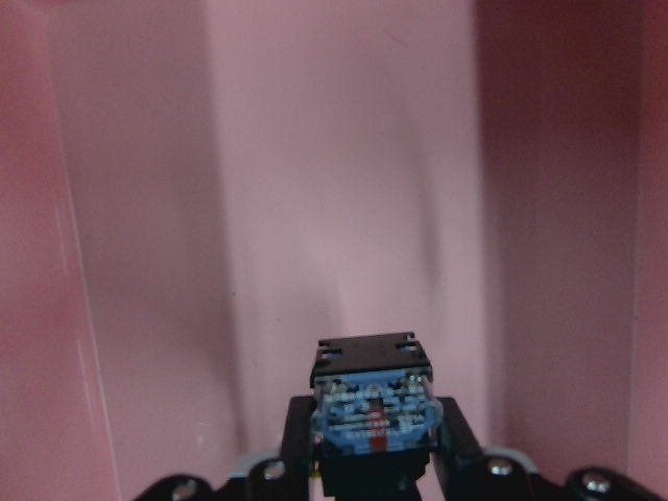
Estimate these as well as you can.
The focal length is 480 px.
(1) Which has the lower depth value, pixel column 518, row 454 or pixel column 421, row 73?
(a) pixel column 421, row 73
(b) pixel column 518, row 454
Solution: (b) pixel column 518, row 454
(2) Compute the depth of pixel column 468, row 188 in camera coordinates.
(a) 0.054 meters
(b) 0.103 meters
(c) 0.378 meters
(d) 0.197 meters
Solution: (d) 0.197 meters
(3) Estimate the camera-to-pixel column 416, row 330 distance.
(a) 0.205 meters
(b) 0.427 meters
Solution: (a) 0.205 meters
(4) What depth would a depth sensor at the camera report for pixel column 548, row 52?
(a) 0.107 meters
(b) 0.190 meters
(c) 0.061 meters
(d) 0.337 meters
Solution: (b) 0.190 meters
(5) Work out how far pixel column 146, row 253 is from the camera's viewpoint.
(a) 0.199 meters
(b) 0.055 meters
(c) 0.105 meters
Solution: (a) 0.199 meters
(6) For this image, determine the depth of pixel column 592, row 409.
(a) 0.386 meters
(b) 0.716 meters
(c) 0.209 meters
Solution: (c) 0.209 meters
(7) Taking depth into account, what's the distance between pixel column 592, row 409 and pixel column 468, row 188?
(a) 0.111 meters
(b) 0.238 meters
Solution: (a) 0.111 meters
